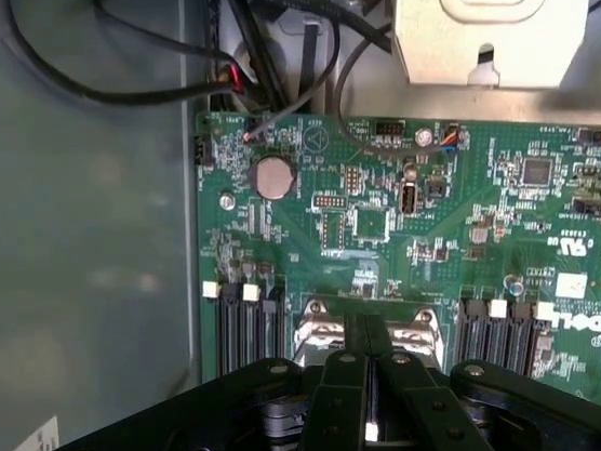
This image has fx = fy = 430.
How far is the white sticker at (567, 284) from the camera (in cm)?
20.0
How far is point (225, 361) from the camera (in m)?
0.226
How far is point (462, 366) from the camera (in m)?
0.106
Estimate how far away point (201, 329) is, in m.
0.229
